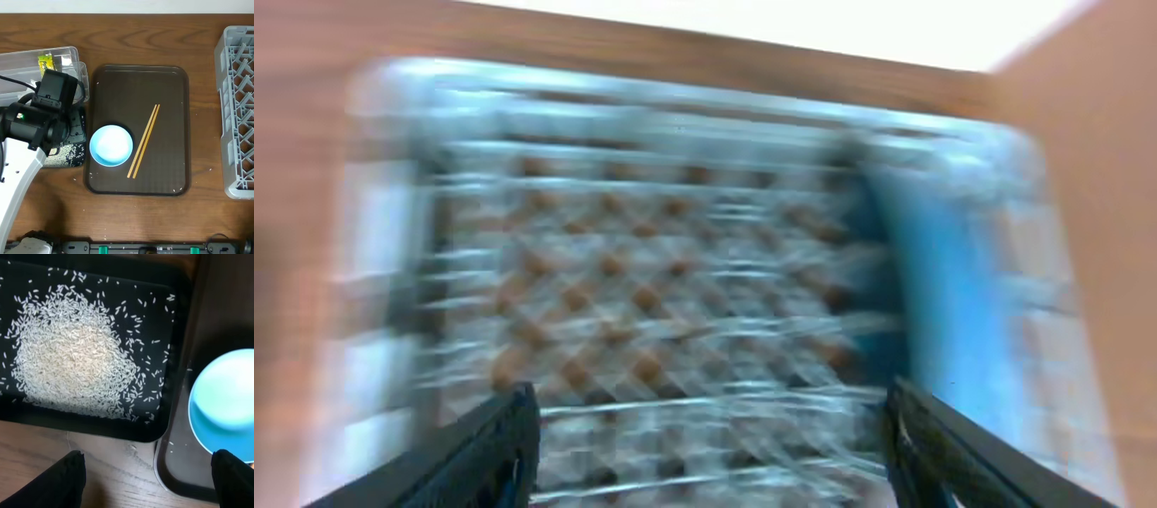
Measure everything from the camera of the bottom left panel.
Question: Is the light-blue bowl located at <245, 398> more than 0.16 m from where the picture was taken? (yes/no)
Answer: Yes.

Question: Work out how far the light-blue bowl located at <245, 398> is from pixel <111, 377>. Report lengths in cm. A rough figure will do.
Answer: Just about 16 cm.

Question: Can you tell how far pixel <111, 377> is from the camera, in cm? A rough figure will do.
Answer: It's 28 cm away.

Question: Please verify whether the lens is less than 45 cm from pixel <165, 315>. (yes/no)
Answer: Yes.

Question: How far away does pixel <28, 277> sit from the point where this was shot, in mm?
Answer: It's roughly 275 mm from the lens.

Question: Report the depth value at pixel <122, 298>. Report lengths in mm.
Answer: Roughly 268 mm.

